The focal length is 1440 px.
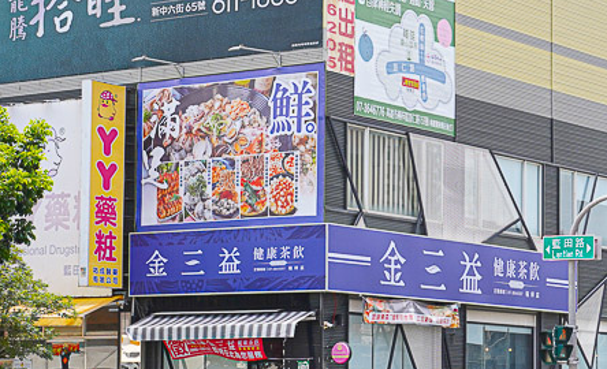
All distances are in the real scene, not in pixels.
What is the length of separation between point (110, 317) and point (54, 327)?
1555mm

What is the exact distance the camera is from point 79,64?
1596 inches

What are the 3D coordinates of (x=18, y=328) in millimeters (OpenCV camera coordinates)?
(-6688, 3391, 33388)

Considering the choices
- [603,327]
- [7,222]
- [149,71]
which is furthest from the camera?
[603,327]

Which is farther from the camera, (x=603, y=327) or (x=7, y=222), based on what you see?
(x=603, y=327)

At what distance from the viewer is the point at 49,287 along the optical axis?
38.4 metres

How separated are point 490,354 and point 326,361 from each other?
774cm

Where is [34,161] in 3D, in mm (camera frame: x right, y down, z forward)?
(-6176, -521, 32766)

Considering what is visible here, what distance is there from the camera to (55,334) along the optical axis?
128 feet

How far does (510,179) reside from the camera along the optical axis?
43380mm

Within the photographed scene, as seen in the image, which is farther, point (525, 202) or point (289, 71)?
point (525, 202)

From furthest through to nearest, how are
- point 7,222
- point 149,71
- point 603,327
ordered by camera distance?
point 603,327
point 149,71
point 7,222

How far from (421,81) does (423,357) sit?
7.58m

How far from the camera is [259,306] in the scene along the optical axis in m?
37.1

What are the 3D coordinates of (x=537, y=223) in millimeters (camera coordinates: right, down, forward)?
(7108, 1187, 44349)

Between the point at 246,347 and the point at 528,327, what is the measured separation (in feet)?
35.6

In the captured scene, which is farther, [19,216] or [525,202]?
[525,202]

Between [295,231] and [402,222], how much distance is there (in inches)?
164

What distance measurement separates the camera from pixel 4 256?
32.5 m

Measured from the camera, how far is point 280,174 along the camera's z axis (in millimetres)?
36809

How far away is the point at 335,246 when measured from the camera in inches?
1423

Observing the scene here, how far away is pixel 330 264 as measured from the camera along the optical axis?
35.8m

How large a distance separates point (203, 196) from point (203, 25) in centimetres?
474
